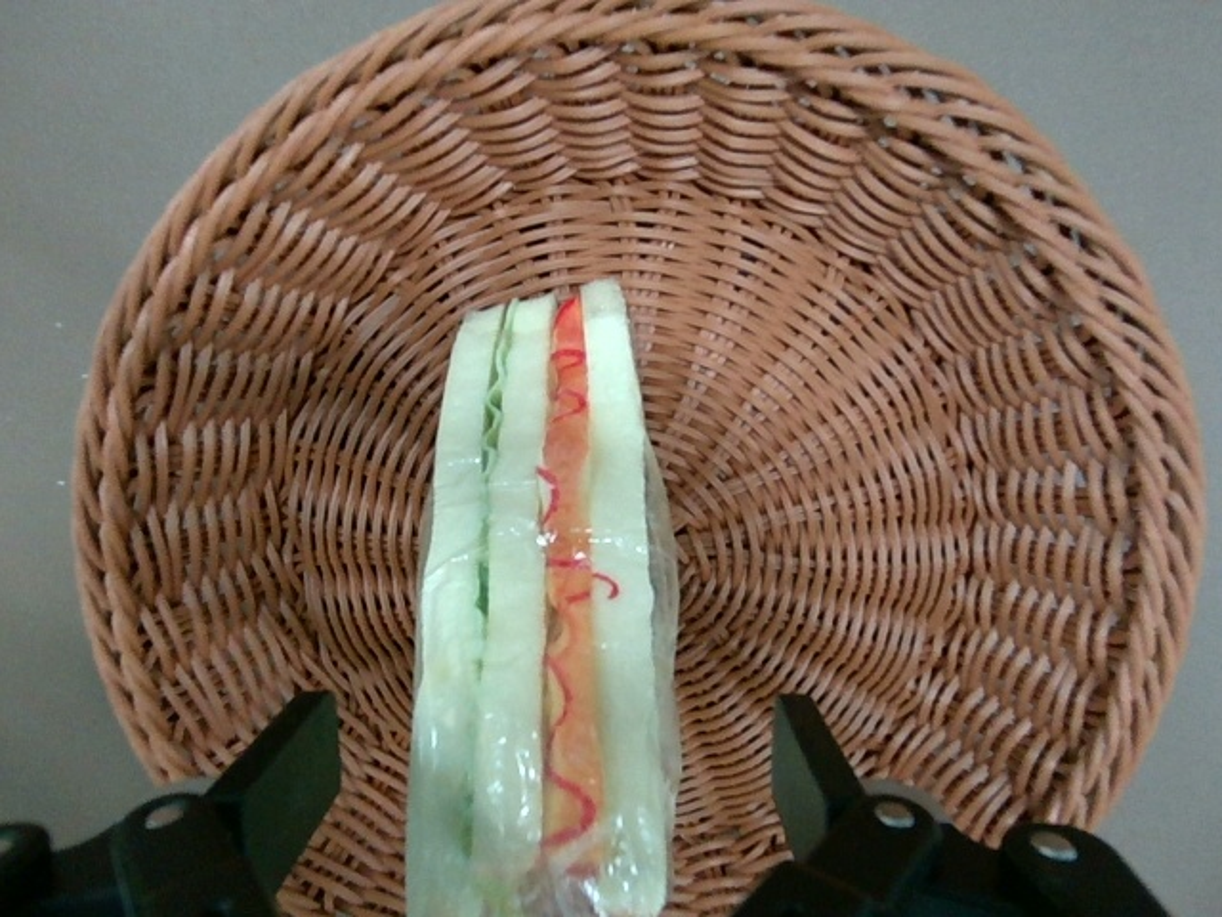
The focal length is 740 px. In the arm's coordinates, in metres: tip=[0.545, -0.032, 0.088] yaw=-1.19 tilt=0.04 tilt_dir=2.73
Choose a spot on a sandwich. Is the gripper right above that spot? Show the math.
Sandwich: at (545, 633)
Spot straight below the gripper: (561, 705)
Offset right in the image ≈ -0.002 m
Offset up in the image ≈ 0.021 m
Image right, in the arm's axes = (cos(yaw), sin(yaw)) = (cos(-1.19), sin(-1.19)) = (0.372, -0.928)
Image up, in the arm's axes = (-sin(yaw), cos(yaw)) = (0.928, 0.372)
Move = offset right · image right + offset up · image up = -0.002 · (0.372, -0.928) + 0.021 · (0.928, 0.372) = (0.019, 0.010) m
New position = tip + move = (0.545, -0.032) + (0.019, 0.010) = (0.564, -0.022) m
Length of the move = √(0.019² + 0.010²) = 0.021 m
Lined up (within 0.02 m)? 0.021 ≥ 0.02, so no
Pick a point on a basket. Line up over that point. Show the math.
Basket: at (896, 440)
Spot straight below the gripper: (561, 705)
Offset right in the image ≈ 0.095 m
Offset up in the image ≈ 0.047 m
Image right, in the arm's axes = (cos(yaw), sin(yaw)) = (cos(-1.19), sin(-1.19)) = (0.372, -0.928)
Image up, in the arm's axes = (-sin(yaw), cos(yaw)) = (0.928, 0.372)
Move = offset right · image right + offset up · image up = 0.095 · (0.372, -0.928) + 0.047 · (0.928, 0.372) = (0.079, -0.071) m
New position = tip + move = (0.545, -0.032) + (0.079, -0.071) = (0.624, -0.103) m
Length of the move = √(0.079² + (-0.071)²) = 0.106 m
Lined up before the move (within 0.02 m)? 0.106 ≥ 0.02, so no
